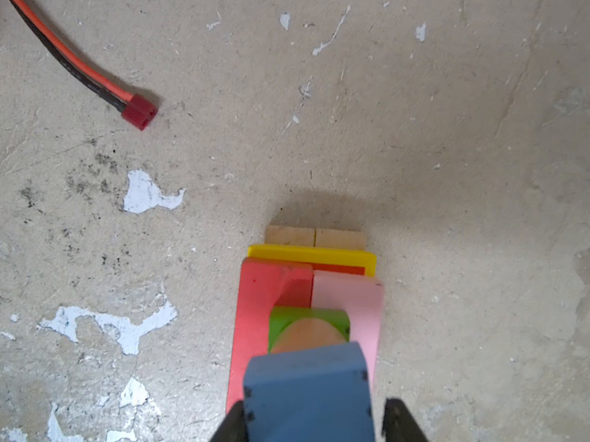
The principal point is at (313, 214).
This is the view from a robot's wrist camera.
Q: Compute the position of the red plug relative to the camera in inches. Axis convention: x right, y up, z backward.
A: (-3.4, 1.9, -6.9)
